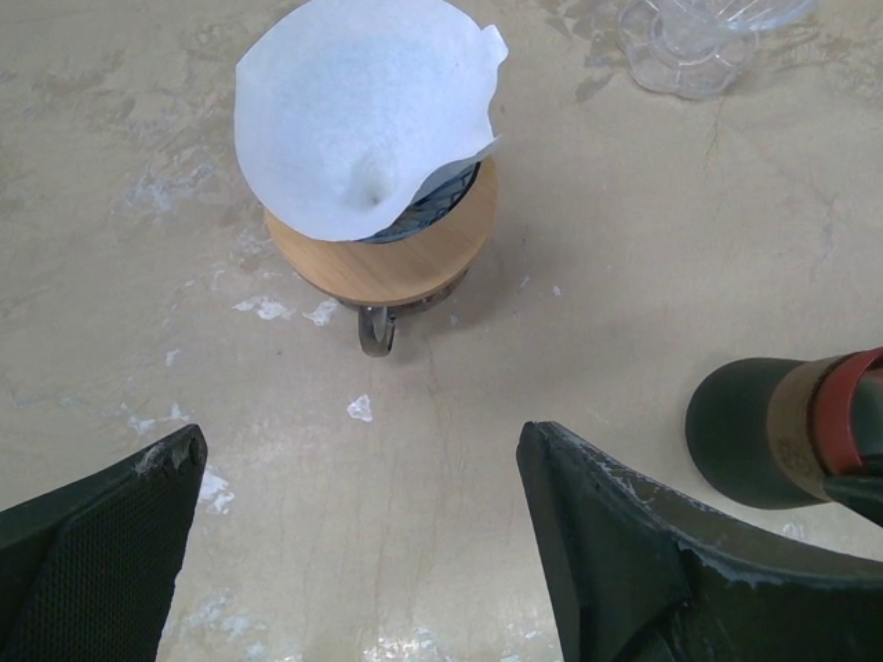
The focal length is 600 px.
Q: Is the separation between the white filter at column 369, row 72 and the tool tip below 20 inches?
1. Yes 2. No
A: 1. Yes
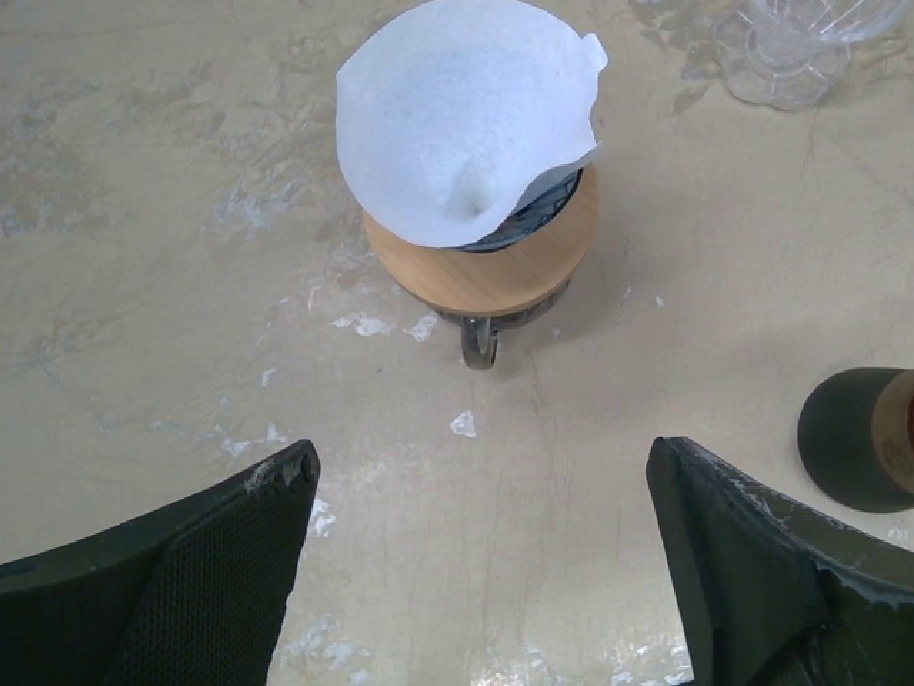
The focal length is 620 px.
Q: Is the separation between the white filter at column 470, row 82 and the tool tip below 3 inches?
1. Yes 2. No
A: 2. No
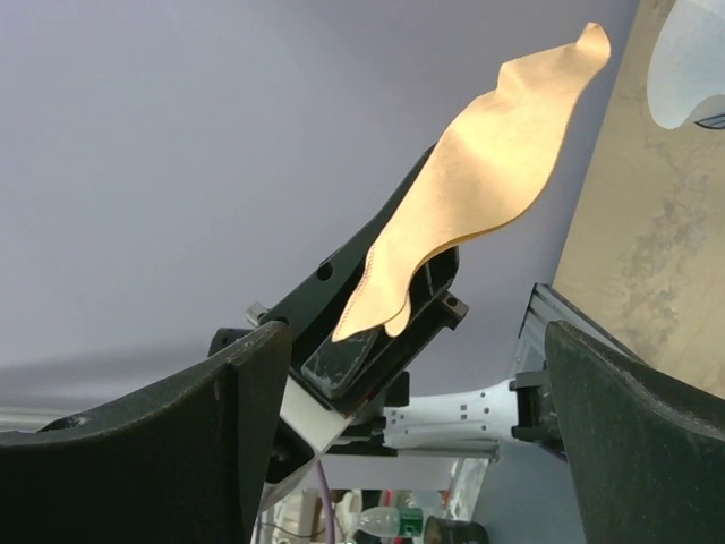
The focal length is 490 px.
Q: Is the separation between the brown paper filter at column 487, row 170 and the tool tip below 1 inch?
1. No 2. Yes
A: 1. No
